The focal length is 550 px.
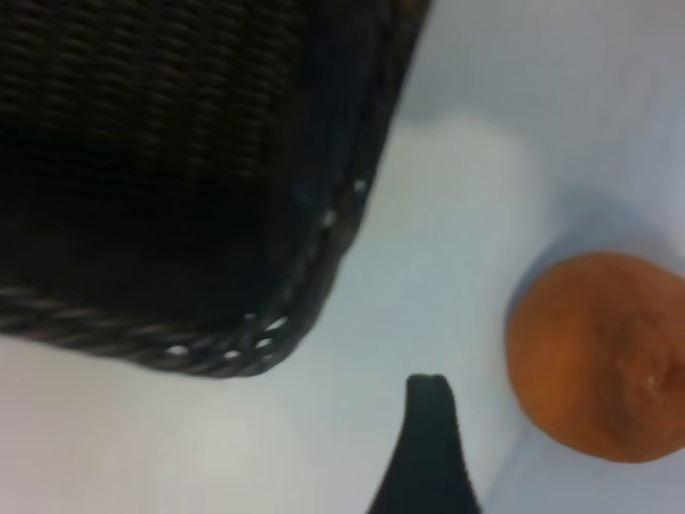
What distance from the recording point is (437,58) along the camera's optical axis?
0.806 feet

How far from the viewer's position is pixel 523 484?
0.865 ft

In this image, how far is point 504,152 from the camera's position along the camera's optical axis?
0.251 metres

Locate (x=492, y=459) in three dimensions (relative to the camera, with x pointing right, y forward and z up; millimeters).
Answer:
(70, 262, -102)

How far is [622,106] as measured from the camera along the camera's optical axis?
10.03 inches

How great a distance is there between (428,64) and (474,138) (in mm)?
39

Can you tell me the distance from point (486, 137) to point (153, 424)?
0.192 metres

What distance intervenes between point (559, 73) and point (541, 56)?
0.038 ft

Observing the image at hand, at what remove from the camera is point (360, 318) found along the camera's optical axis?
0.798 ft

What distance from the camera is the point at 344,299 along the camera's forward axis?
9.56 inches

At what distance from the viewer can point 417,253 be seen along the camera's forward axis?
246 mm

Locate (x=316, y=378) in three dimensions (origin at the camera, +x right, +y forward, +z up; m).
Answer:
(-0.013, 0.241, -0.058)

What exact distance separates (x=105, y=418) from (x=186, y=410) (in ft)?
0.111

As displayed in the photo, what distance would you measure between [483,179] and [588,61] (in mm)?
72

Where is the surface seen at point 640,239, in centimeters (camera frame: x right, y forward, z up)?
(13.6, 25.6, 0.3)

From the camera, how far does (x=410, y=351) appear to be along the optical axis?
9.60 inches

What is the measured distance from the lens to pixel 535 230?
0.252 meters

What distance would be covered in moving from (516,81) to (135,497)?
0.246 metres
